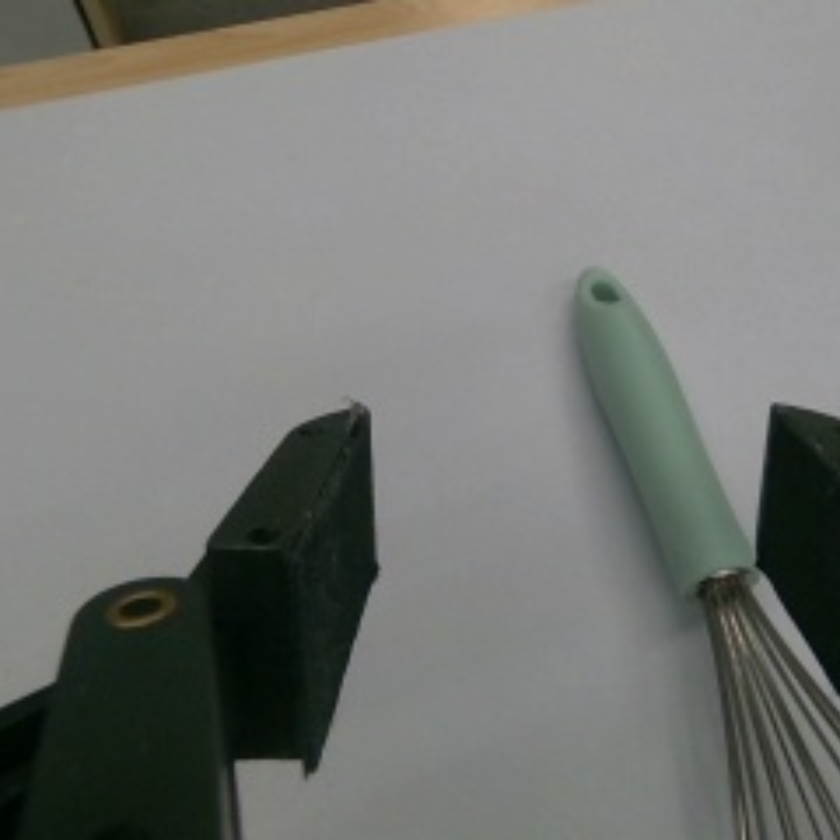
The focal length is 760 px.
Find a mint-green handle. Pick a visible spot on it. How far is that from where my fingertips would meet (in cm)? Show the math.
Where the fingertips would meet: pixel (555, 470), depth ≈ 11.4 cm
Mint-green handle: pixel (698, 533), depth ≈ 19.9 cm
Ahead = object depth − fingertip depth = 19.9 − 11.4 = 8.5 cm
Right of the fingertips ≈ 4.5 cm
Down from the fingertips ≈ 2.2 cm
Straight-line distance = √(ahead² + right² + down²) = √(8.5² + 4.5² + 2.2²) = 9.9 cm
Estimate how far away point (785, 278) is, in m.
0.29
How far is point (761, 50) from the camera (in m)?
0.38
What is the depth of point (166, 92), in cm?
35.3
